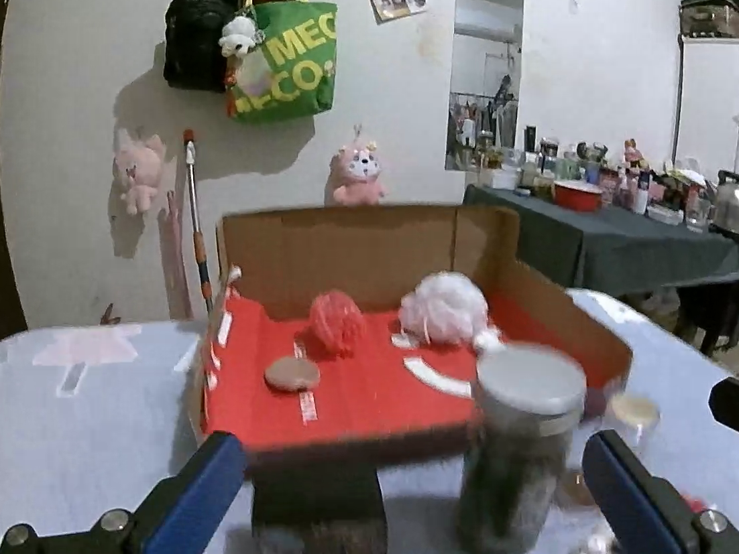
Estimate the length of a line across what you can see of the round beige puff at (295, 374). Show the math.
Actual size ≈ 5.2 cm
Opposite edges: (264, 374), (320, 374)
Size in pixels = 320 - 264 = 56 px
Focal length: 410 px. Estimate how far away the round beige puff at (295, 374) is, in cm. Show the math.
Depth = focal length × actual size / size in pixels = 410 × 5.2 / 56 = 38.1 cm
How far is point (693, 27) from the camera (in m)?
1.326
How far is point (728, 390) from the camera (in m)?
0.119
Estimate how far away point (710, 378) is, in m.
0.408
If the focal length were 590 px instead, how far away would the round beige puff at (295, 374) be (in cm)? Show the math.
Depth = focal length × actual size / size in pixels = 590 × 5.2 / 56 = 54.8 cm
